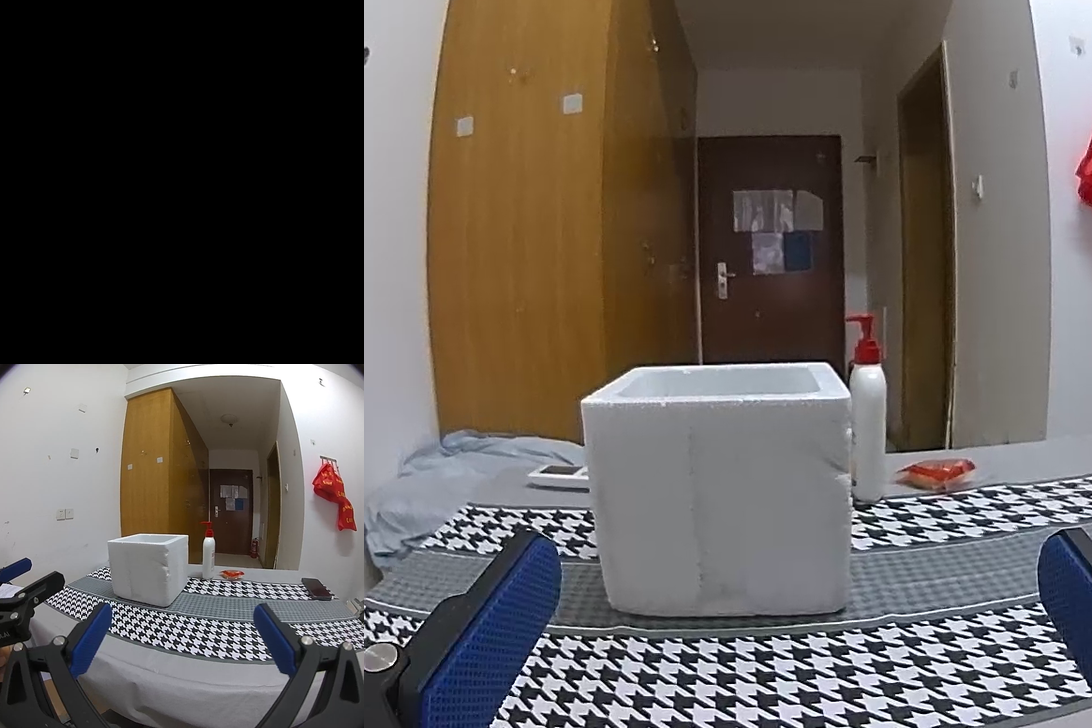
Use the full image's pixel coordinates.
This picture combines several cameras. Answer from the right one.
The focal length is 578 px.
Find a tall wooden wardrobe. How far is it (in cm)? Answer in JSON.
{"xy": [550, 134], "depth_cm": 147.4}
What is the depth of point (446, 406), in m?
1.559
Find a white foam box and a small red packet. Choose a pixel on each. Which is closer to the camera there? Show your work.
White foam box: at (724, 491), depth ≈ 37.0 cm
Small red packet: at (939, 473), depth ≈ 63.3 cm
Depths: 37.0 < 63.3
Closer: white foam box
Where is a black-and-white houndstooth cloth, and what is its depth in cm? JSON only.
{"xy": [794, 683], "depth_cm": 31.2}
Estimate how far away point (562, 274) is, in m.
1.535
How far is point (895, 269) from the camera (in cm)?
329.0
